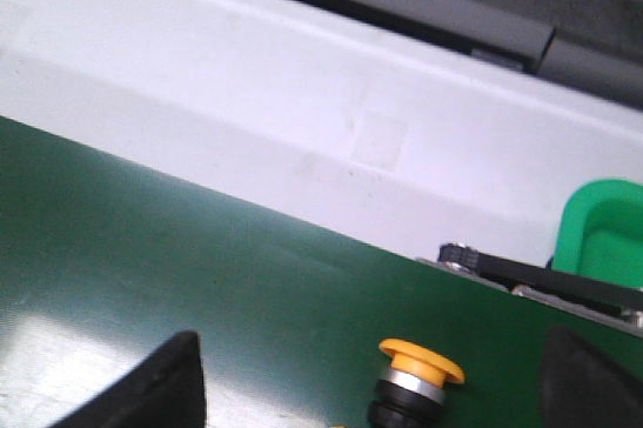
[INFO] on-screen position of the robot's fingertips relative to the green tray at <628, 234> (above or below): below
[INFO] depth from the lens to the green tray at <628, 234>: 14.5 inches
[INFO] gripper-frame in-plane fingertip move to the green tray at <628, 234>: 6.2 inches right, 2.7 inches down
